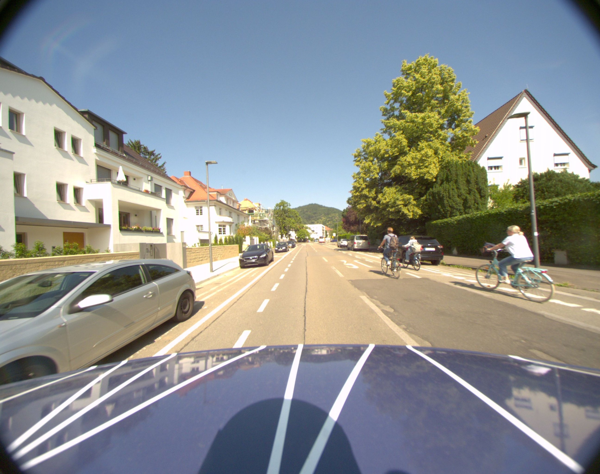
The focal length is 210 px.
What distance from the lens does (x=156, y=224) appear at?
19.2 m

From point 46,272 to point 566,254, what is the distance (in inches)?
724

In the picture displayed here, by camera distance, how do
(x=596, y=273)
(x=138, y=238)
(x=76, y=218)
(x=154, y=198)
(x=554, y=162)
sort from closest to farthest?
(x=596, y=273)
(x=76, y=218)
(x=138, y=238)
(x=154, y=198)
(x=554, y=162)

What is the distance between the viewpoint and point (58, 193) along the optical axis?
1184cm

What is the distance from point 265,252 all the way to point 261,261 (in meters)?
1.02

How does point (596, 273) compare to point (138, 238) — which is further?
point (138, 238)

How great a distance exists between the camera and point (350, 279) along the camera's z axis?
26.9 feet

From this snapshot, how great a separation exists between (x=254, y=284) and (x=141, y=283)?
5281 mm

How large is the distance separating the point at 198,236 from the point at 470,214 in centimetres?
2526

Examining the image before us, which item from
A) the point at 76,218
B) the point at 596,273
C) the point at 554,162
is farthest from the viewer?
the point at 554,162

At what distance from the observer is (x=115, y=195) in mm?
13337

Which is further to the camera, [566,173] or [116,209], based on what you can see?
[566,173]

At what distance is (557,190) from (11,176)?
3083 centimetres

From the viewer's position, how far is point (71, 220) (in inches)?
475

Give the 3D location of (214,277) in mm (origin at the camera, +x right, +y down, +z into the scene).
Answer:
(-4268, 1868, 10339)

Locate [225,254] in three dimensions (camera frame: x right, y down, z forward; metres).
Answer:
(-6.97, 1.42, 19.37)

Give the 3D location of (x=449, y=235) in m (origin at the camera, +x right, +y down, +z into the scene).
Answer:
(10.82, -0.25, 15.41)

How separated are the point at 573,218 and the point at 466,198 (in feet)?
25.3

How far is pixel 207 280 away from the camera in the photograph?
9547mm

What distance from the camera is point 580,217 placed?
7861 mm

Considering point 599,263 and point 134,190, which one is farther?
point 134,190

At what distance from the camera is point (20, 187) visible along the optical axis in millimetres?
10146

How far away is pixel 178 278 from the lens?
4.56 metres
